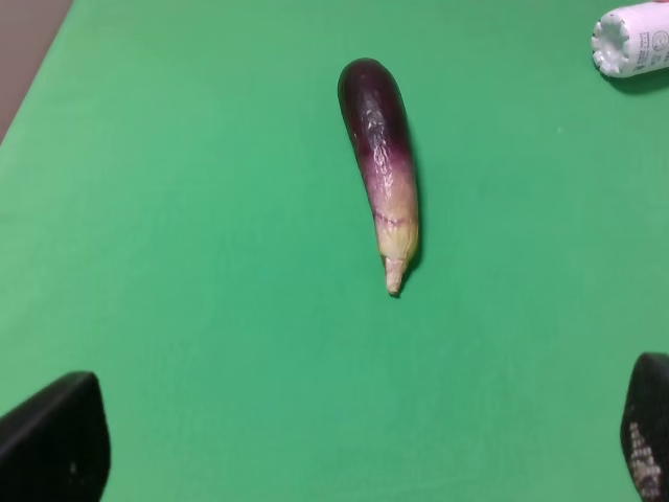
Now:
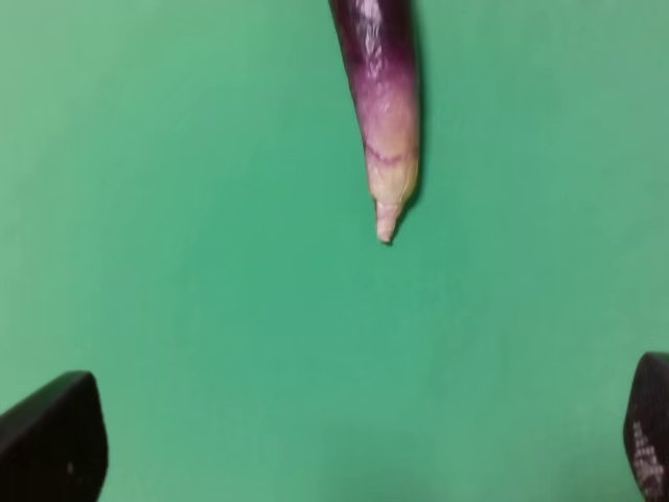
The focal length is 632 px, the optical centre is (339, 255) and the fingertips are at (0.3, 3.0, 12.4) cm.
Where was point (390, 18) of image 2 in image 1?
[391, 123]
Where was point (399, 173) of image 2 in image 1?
[403, 232]
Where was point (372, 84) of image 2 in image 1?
[379, 166]
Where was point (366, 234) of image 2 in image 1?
[377, 289]
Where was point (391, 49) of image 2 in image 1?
[393, 144]
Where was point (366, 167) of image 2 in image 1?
[375, 231]
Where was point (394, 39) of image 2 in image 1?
[395, 136]
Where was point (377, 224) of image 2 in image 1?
[386, 277]
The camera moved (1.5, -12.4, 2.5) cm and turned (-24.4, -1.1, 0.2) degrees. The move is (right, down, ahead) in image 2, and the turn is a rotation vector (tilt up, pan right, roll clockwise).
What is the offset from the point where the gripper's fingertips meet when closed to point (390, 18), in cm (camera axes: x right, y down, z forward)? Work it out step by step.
In image 1: (391, 123)
Lens distortion: small
With the camera's turn undone = (391, 123) rotated by (24.4, 1.1, -0.2) degrees = (415, -208)
Shift in y = -208 - 18 = -226 px
Pixels from centre = -208 - 255 = -463 px
Depth = (focal length × move down - pixels from centre × move ahead) / shift = (632 × (-12.4) - (-463) × 2.5) / (-226) = (-7836.8 - (-1157.5)) / (-226) = -6679.3 / (-226) = 29.6 cm
Right of the camera = (x - centre x) × depth / focal length = (390 - 339) × 29.6 / 632 = 2.4 cm
Down from the camera = (y - centre y) × depth / focal length = (18 - 255) × 29.6 / 632 = -11.1 cm
From the fingertips = (right, down, depth) - fingertips = (2.4, -11.1, 29.6) - (0.3, 3.0, 12.4) = (2.1, -14.1, 17.2) cm
Between the fingers? no
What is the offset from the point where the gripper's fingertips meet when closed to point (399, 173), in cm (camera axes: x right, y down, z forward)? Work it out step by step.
In image 1: (403, 232)
Lens distortion: small
With the camera's turn undone = (403, 232) rotated by (24.4, 1.1, -0.2) degrees = (423, -61)
Shift in y = -61 - 173 = -234 px
Pixels from centre = -61 - 255 = -316 px
Depth = (focal length × move down - pixels from centre × move ahead) / shift = (632 × (-12.4) - (-316) × 2.5) / (-234) = (-7836.8 - (-790)) / (-234) = -7046.8 / (-234) = 30.1 cm
Right of the camera = (x - centre x) × depth / focal length = (399 - 339) × 30.1 / 632 = 2.9 cm
Down from the camera = (y - centre y) × depth / focal length = (173 - 255) × 30.1 / 632 = -3.9 cm
From the fingertips = (right, down, depth) - fingertips = (2.9, -3.9, 30.1) - (0.3, 3.0, 12.4) = (2.6, -6.9, 17.7) cm
Between the fingers? no
